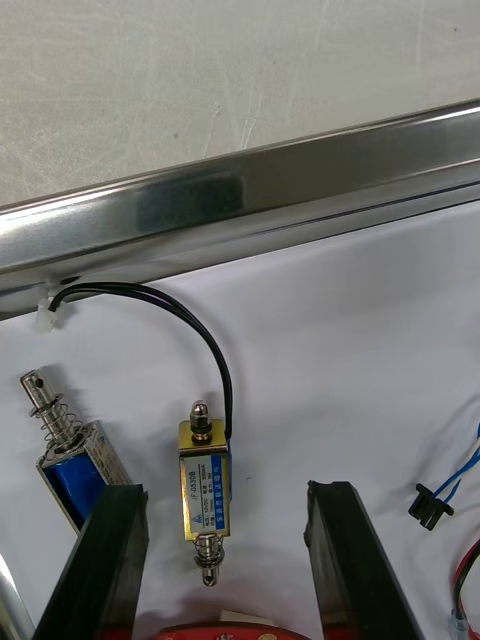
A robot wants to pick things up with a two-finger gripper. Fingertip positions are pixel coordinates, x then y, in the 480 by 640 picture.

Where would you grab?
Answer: [[148, 503], [266, 487]]

